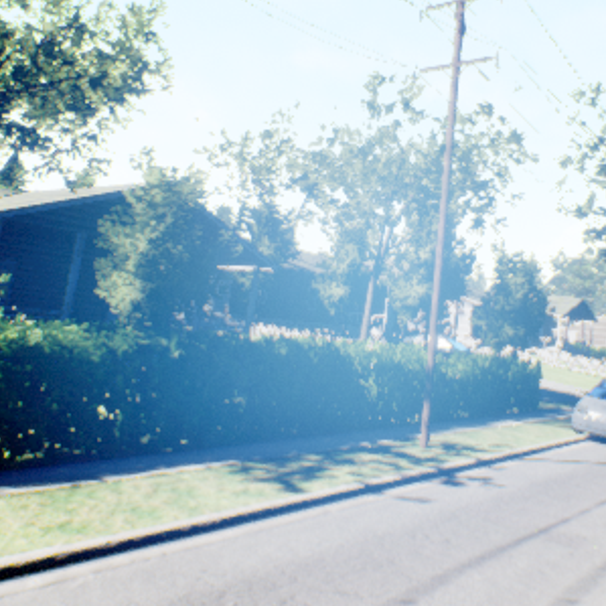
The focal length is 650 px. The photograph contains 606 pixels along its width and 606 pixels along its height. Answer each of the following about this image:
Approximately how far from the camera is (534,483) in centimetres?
1243

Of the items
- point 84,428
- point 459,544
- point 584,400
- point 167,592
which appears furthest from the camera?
point 584,400

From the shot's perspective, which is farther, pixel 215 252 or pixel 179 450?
pixel 215 252

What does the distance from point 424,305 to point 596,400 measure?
12747mm

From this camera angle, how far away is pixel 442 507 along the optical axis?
10284 millimetres

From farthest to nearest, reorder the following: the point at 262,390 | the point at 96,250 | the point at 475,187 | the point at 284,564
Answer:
the point at 96,250
the point at 475,187
the point at 262,390
the point at 284,564

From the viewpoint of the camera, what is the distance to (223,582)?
22.9ft

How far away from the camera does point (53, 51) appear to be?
12.8m

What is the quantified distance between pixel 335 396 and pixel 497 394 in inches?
360

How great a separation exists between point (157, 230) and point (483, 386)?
11286 mm

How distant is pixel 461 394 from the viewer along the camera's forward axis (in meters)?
20.0

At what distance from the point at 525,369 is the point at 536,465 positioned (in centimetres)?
990

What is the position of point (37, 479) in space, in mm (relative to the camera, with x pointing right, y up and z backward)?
(-3482, -2266, -9800)

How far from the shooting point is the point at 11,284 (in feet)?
81.9

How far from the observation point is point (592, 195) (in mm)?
42652

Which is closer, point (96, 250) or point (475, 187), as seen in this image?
point (475, 187)

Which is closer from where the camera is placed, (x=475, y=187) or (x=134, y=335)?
(x=134, y=335)

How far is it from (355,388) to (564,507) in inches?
246

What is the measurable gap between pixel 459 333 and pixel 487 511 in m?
53.7

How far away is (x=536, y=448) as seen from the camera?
15876 mm

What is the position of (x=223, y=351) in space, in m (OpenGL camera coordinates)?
(-1.46, -0.86, -13.33)

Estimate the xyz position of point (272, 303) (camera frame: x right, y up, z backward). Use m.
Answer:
(-1.79, 0.24, -44.81)

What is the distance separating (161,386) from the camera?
12287 mm
